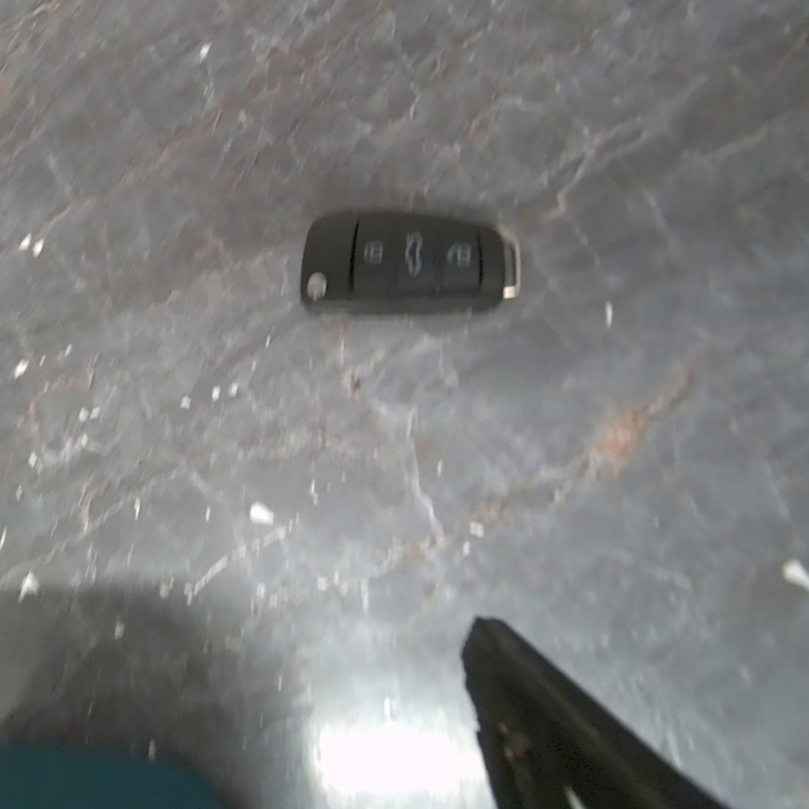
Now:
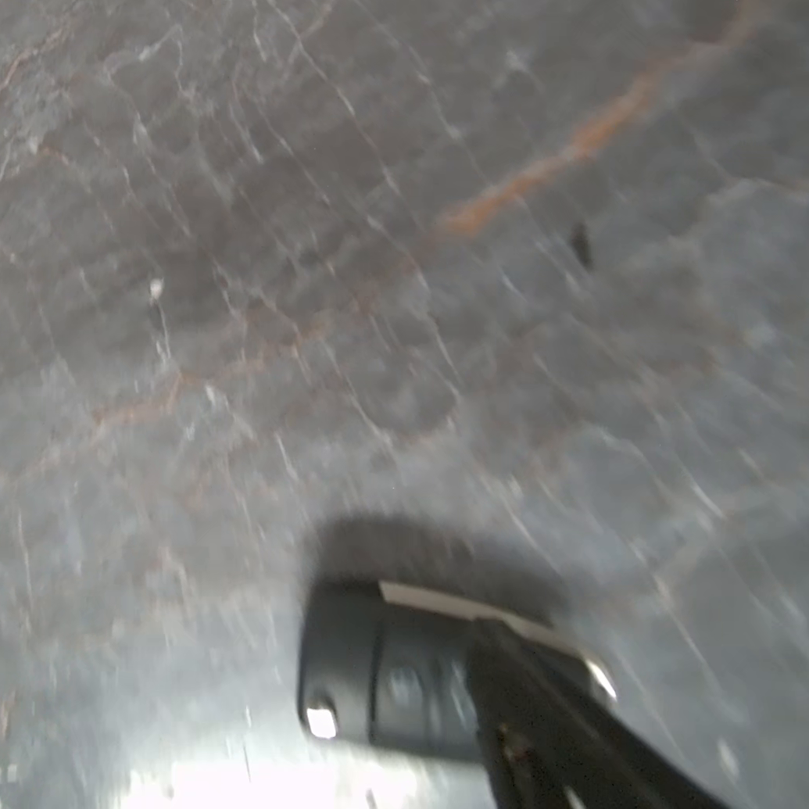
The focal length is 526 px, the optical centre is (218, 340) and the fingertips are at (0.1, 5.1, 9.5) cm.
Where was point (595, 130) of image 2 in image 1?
out of view
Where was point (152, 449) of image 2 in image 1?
[200, 162]
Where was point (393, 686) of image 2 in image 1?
[366, 253]
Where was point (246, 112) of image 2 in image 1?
out of view
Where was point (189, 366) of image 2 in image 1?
[227, 101]
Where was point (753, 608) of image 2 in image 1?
[624, 205]
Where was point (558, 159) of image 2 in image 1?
out of view
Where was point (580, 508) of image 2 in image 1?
[502, 155]
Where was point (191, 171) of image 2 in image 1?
out of view
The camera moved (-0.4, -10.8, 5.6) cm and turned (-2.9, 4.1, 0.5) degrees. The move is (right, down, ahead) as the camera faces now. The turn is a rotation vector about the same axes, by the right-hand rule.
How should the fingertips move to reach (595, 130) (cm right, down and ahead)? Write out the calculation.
Same point in image 1: out of view, so can't triangulate
Depth by eye ≈ 12.7 cm
Right of the camera ≈ 9.1 cm
Down from the camera ≈ -4.7 cm
From the fingertips = (right, down, depth) - fingertips = (9.1, -4.7, 12.7) - (0.1, 5.1, 9.5) = (9.0, -9.8, 3.2) cm
Between the fingers? no
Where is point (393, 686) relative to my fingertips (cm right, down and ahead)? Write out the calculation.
Same point in image 1: (366, 253)
Lens distortion: small
With the camera's turn undone = (366, 253) rotated by (2.9, -4.1, -0.5) degrees = (326, 226)
Shift in y = 226 - 686 = -460 px
Pixels from centre = 226 - 340 = -114 px
Depth = (focal length * move down - pixels from centre * move ahead) / shift = (526 * (-10.8) - (-114) * 5.6) / (-460) = (-5680.8 - (-638.4)) / (-460) = -5042.4 / (-460) = 11.0 cm
Right of the camera ≈ 3.7 cm
Down from the camera ≈ 6.8 cm
From the fingertips = (right, down, depth) - fingertips = (3.7, 6.8, 11.0) - (0.1, 5.1, 9.5) = (3.6, 1.7, 1.5) cm
Between the fingers? no
